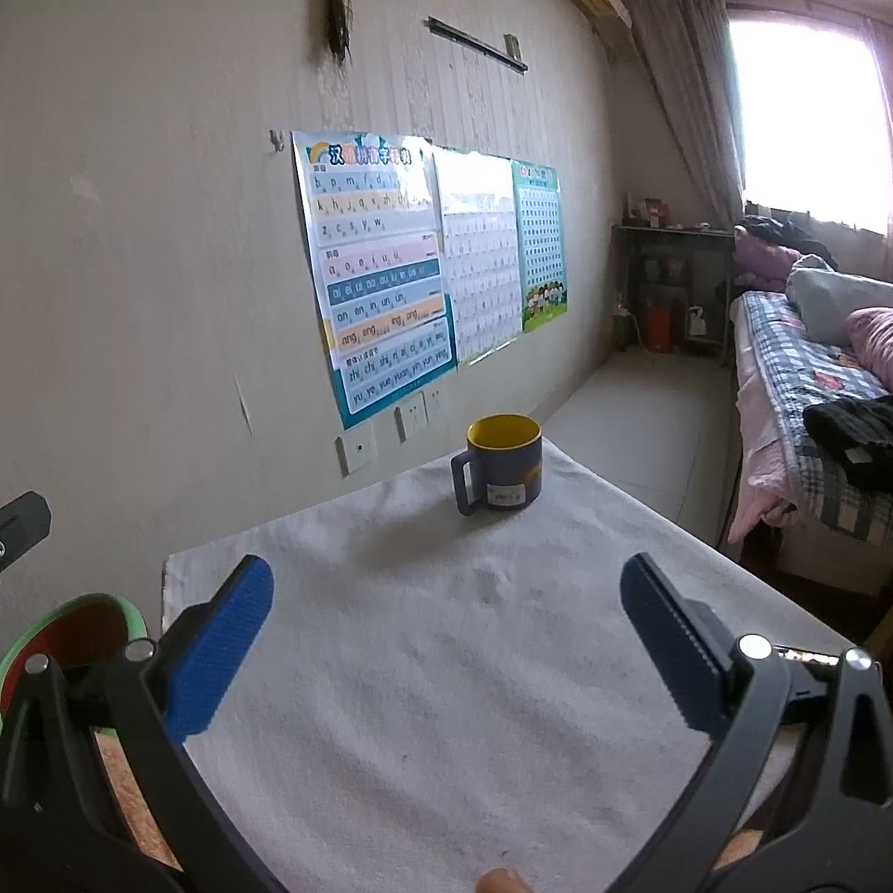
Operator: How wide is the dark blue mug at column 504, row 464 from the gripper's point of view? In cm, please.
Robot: 10.1 cm
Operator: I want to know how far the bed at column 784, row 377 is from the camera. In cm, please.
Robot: 61.8 cm
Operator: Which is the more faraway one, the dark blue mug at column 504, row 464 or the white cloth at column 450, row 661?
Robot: the dark blue mug
